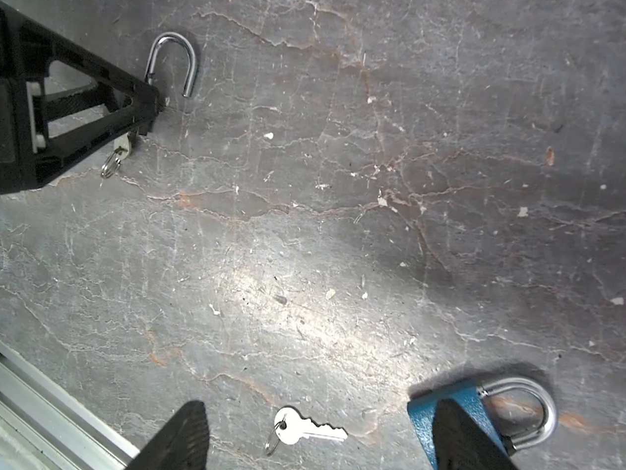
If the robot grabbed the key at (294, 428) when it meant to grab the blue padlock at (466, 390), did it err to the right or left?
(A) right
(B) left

(B) left

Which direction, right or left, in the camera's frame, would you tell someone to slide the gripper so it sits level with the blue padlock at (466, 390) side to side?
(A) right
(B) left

(A) right

